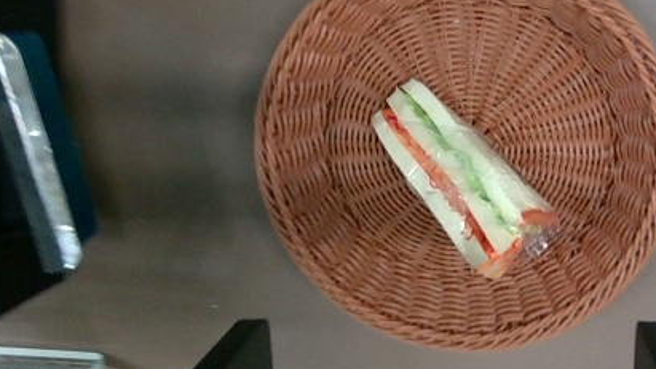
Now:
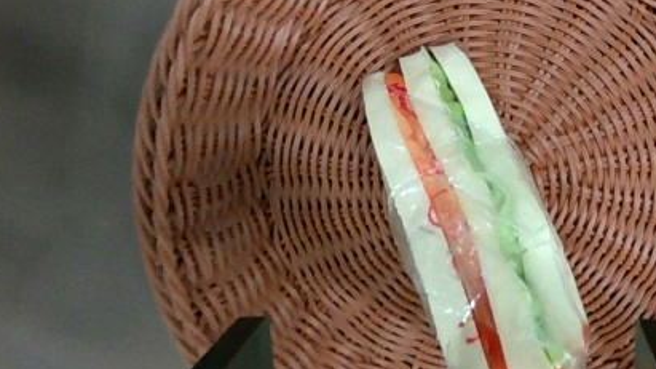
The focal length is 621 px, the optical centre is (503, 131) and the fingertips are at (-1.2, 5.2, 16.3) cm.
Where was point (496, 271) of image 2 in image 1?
[471, 199]
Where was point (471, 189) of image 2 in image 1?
[447, 162]
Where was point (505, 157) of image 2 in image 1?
[459, 137]
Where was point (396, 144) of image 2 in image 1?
[401, 150]
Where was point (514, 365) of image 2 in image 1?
[493, 242]
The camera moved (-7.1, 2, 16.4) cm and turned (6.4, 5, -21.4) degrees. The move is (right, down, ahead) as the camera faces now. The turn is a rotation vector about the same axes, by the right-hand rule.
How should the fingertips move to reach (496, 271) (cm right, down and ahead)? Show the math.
Match in image 1: (471, 199)
Lens distortion: small
Corrected for the turn = (471, 199) rotated by (-6.4, -5, 21.4) degrees = (380, 243)
Parallax in x = 380 - 496 = -116 px
Pixels from centre = 380 - 503 = -123 px
Depth = (focal length * move right - pixels from centre * move ahead) / parallax = (621 * (-7.1) - (-123) * 16.4) / (-116) = (-4409.1 - (-2017.2)) / (-116) = -2391.9 / (-116) = 20.6 cm
Right of the camera = (x - centre x) * depth / focal length = (496 - 503) * 20.6 / 621 = -0.2 cm
Down from the camera = (y - centre y) * depth / focal length = (271 - 131) * 20.6 / 621 = 4.6 cm
From the fingertips = (right, down, depth) - fingertips = (-0.2, 4.6, 20.6) - (-1.2, 5.2, 16.3) = (1.0, -0.6, 4.3) cm
Is that point where the fingertips would close? no
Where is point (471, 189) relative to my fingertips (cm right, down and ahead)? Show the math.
Match in image 1: (447, 162)
Lens distortion: small
Corrected for the turn = (447, 162) rotated by (-6.4, -5, 21.4) degrees = (372, 198)
Parallax in x = 372 - 471 = -99 px
Pixels from centre = 372 - 503 = -131 px
Depth = (focal length * move right - pixels from centre * move ahead) / parallax = (621 * (-7.1) - (-131) * 16.4) / (-99) = (-4409.1 - (-2148.4)) / (-99) = -2260.7 / (-99) = 22.8 cm
Right of the camera = (x - centre x) * depth / focal length = (471 - 503) * 22.8 / 621 = -1.2 cm
Down from the camera = (y - centre y) * depth / focal length = (189 - 131) * 22.8 / 621 = 2.1 cm
From the fingertips = (right, down, depth) - fingertips = (-1.2, 2.1, 22.8) - (-1.2, 5.2, 16.3) = (0.0, -3.1, 6.5) cm
Is that point where the fingertips would close? no
